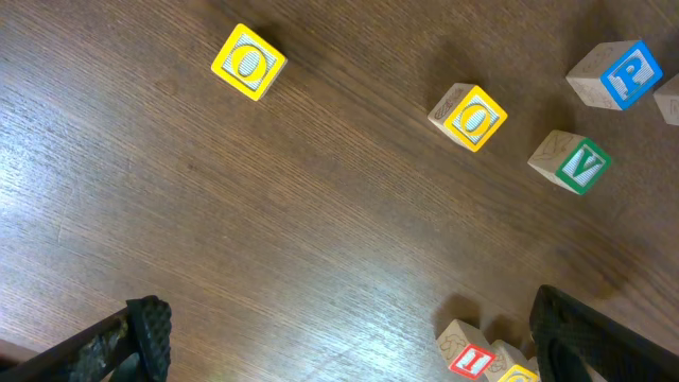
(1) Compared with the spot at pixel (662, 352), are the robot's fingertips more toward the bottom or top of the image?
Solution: top
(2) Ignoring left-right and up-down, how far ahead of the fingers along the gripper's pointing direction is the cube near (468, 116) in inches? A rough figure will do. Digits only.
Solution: 6
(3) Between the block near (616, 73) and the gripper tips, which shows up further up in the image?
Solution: the block near (616, 73)
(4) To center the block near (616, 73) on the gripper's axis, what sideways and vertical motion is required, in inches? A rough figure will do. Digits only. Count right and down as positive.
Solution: [7, -2]
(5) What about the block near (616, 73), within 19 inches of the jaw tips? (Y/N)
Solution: Y
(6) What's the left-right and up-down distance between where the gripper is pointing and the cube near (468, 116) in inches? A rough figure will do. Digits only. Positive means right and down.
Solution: [3, -1]
